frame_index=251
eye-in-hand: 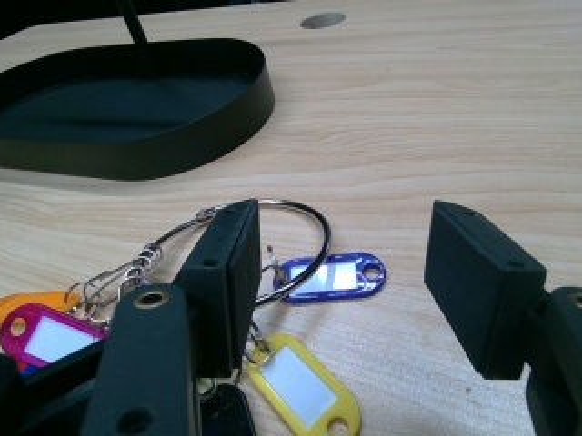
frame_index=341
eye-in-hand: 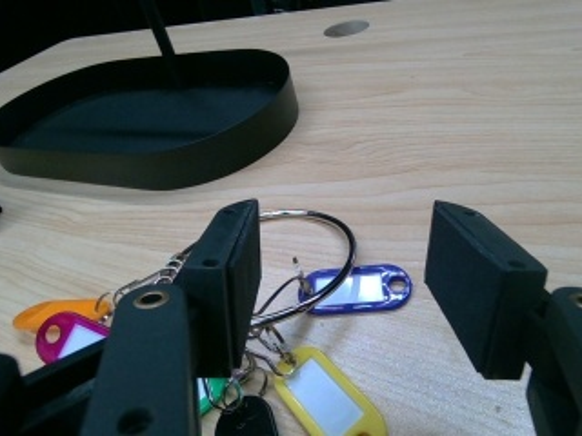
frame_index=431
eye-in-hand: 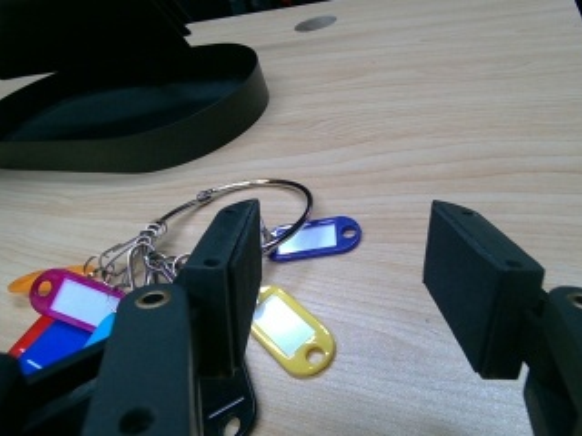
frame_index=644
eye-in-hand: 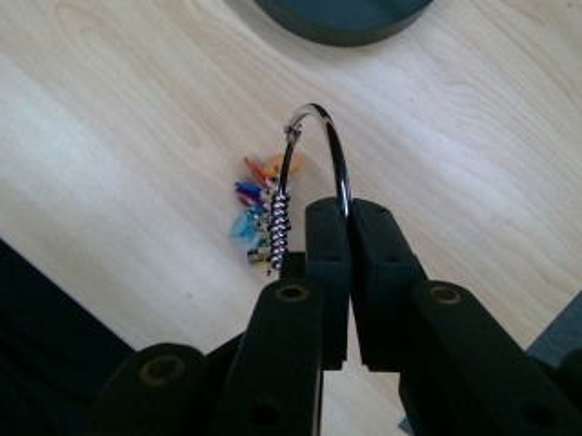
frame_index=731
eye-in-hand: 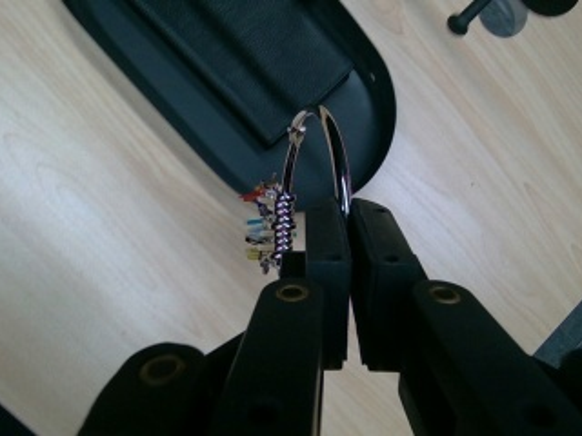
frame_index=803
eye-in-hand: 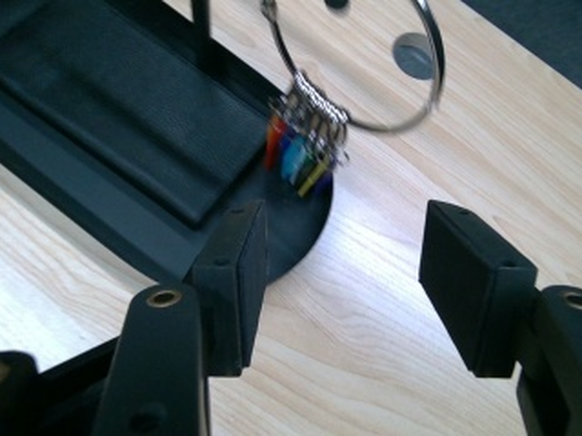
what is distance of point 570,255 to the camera 31.4 cm
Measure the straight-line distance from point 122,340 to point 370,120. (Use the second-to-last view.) 25.9 cm
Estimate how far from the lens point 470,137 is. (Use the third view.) 22.1 cm
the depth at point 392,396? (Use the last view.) 26.5 cm
